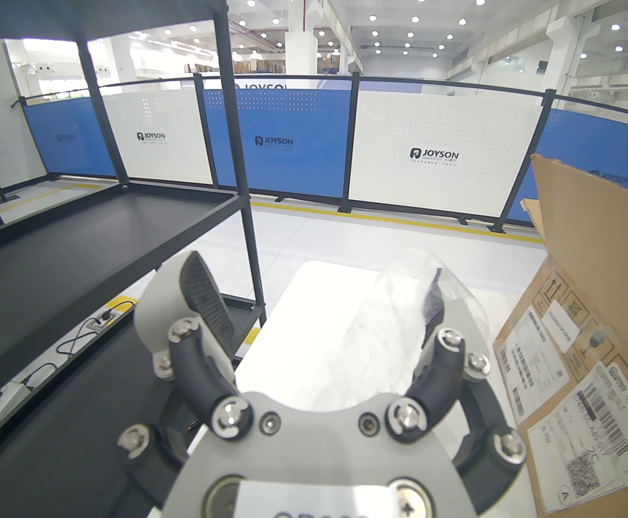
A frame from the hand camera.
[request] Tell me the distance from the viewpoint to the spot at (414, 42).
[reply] Approximately 13.9ft
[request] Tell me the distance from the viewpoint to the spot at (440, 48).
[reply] Approximately 13.8ft
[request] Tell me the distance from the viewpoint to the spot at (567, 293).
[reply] Approximately 0.7ft
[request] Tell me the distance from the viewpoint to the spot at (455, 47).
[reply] Approximately 13.6ft
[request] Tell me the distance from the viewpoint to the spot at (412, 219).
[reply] Approximately 7.8ft
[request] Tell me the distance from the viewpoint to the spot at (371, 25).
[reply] Approximately 13.8ft
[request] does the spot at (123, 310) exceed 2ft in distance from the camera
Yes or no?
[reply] Yes
